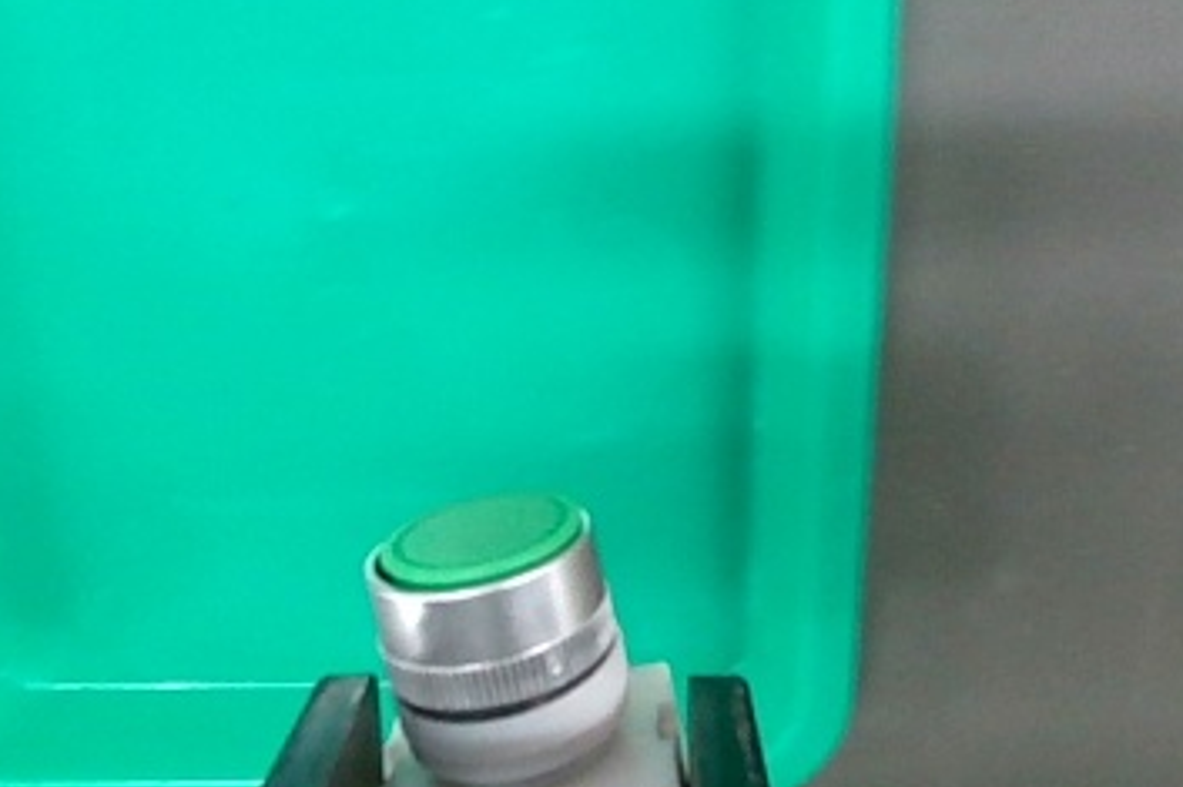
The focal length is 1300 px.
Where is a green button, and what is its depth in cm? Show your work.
Location: (477, 544)
Edges: (380, 568), (582, 517)
Apparent size = √((582 − 380)² + (568 − 517)²) = 208 px
Actual size ≈ 2.3 cm
Depth = focal length × actual size ÷ apparent size = 1300 × 2.3 ÷ 208 = 14.4 cm
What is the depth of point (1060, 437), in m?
0.347
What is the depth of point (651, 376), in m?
0.339
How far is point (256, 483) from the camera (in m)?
0.348
